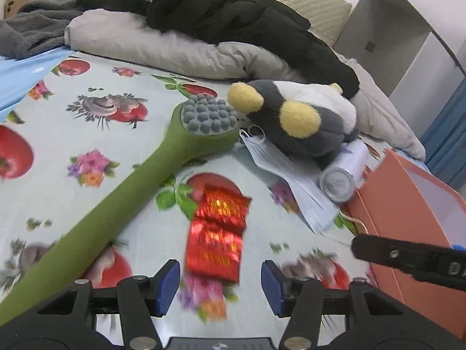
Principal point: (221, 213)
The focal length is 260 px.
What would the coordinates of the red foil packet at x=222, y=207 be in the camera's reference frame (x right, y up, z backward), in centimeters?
0.2, -0.2, -27.3
